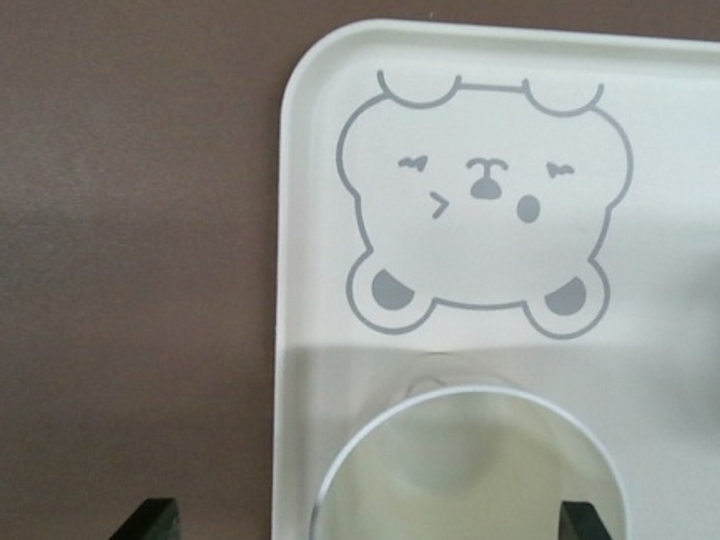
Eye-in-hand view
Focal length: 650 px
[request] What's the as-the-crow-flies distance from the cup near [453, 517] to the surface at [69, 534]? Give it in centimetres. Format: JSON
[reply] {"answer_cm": 14.0}
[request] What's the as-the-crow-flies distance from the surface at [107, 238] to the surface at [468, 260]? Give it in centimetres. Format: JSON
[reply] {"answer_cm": 12.6}
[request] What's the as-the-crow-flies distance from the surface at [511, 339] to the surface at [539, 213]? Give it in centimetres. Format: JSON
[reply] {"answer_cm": 4.6}
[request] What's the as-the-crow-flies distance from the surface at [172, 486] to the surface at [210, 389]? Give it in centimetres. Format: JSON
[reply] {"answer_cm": 3.9}
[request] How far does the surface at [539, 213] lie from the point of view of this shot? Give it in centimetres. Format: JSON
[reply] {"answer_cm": 22.4}
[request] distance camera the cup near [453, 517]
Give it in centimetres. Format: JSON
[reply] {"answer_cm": 21.6}
